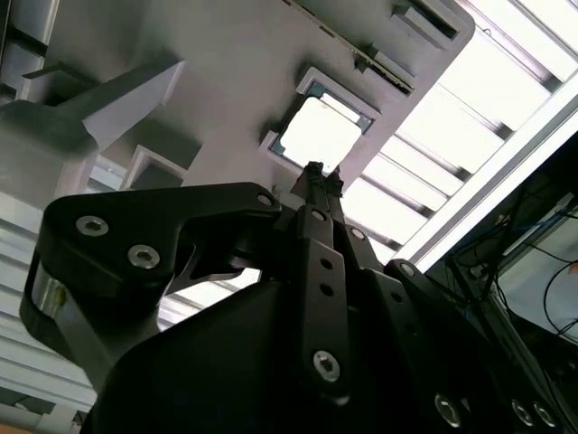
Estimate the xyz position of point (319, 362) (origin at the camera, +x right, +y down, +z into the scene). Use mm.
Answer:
(6, 26, 64)

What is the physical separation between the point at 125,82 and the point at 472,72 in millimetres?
210

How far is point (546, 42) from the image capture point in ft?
0.73

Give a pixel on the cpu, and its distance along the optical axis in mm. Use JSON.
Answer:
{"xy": [321, 135], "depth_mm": 235}

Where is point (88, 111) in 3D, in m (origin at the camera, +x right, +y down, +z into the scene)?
(-0.072, -0.038, 0.129)

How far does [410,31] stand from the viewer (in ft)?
0.70

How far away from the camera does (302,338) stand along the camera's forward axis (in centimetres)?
6.7

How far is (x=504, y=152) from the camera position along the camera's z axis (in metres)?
0.26

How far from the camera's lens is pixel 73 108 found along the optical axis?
12.6cm

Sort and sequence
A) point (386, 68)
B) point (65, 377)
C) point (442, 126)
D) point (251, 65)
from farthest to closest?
1. point (65, 377)
2. point (442, 126)
3. point (251, 65)
4. point (386, 68)

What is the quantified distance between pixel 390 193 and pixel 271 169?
97mm

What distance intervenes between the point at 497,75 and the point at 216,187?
0.716ft

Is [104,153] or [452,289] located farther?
[452,289]

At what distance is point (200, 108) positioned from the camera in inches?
9.49

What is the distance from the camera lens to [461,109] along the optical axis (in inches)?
9.68

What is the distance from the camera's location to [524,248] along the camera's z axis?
1168 millimetres

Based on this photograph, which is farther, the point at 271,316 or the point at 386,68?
the point at 386,68

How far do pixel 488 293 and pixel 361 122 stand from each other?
3.239 feet
